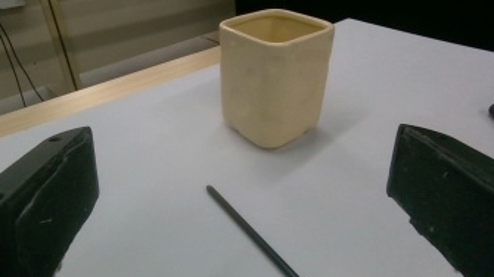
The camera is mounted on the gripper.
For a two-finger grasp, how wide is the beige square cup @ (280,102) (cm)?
Somewhere near 9.6 cm.
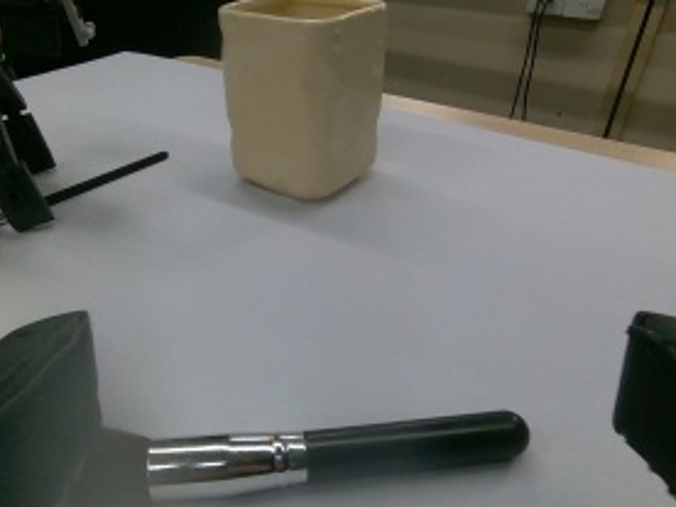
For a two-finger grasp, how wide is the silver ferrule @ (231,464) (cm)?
Somewhere near 1.8 cm.
